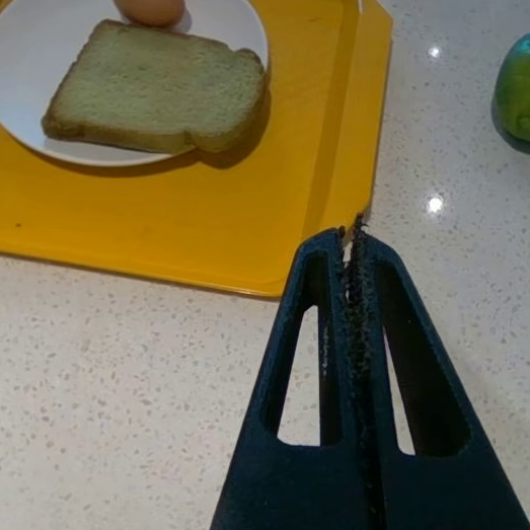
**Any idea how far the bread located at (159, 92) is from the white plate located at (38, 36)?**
12.0 cm

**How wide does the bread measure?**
13.9 cm

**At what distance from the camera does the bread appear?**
43.0 cm

